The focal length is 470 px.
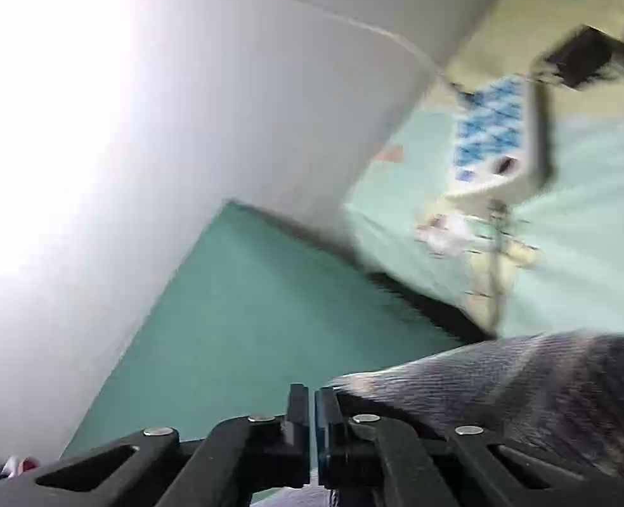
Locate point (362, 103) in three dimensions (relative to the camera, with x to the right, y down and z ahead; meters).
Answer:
(0.070, -0.210, 0.640)

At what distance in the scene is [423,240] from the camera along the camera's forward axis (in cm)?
47.8

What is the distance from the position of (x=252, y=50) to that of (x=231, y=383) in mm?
417

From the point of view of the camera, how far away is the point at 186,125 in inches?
21.97

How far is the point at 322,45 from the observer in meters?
0.597

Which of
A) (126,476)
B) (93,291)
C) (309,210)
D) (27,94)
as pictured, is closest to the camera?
(126,476)

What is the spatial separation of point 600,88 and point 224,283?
1.423 feet

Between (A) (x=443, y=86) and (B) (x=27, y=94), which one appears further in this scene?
(A) (x=443, y=86)

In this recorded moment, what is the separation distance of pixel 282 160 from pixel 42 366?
42.9 centimetres

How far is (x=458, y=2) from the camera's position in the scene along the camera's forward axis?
25.77 inches

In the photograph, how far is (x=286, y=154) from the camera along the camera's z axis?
2.028 feet

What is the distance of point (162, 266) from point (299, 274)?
0.923 ft

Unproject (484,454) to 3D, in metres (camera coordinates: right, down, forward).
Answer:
(0.031, 0.036, 0.076)

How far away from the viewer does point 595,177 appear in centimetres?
35.4

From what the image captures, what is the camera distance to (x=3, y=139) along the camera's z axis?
468 mm

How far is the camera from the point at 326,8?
1.912 feet

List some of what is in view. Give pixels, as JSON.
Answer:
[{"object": "sleeve", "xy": [503, 382]}]

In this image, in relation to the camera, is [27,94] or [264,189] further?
[264,189]
